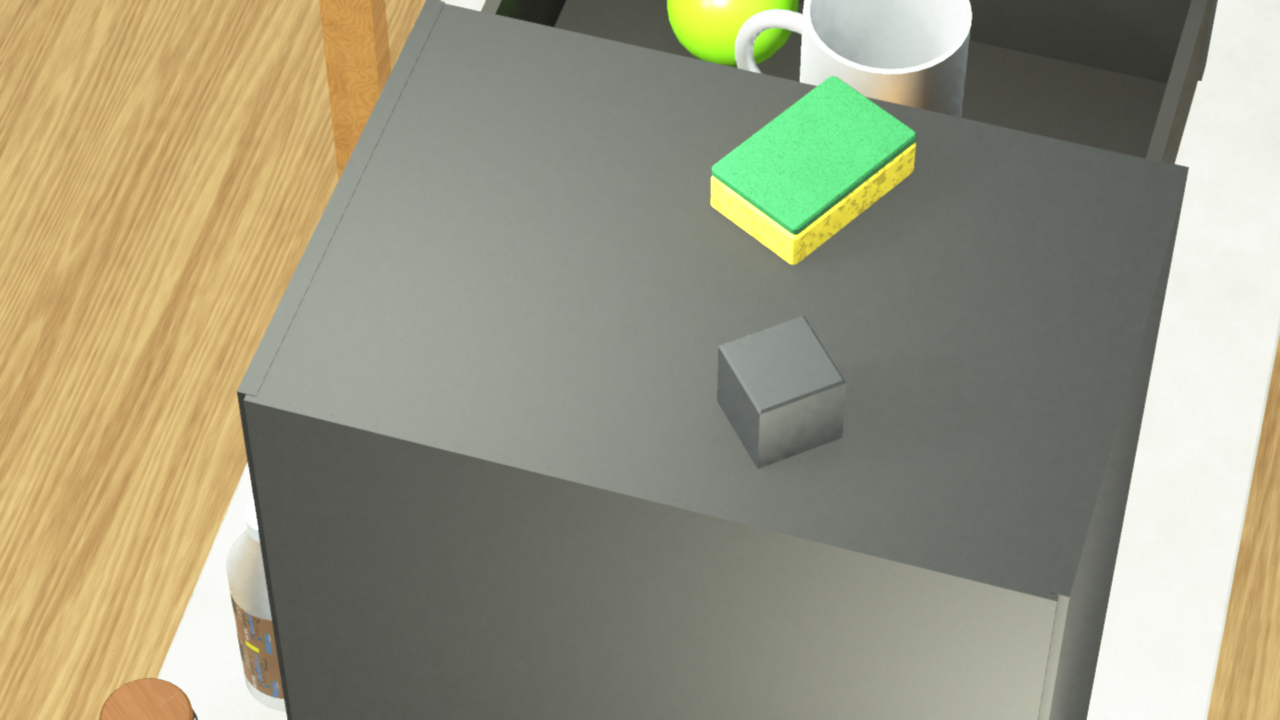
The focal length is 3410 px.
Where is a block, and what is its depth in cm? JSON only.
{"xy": [781, 391], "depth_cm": 153.2}
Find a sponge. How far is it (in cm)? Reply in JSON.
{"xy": [813, 169], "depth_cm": 163.5}
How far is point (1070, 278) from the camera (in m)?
1.63
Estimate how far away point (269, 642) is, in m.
2.09
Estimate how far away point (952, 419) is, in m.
1.58
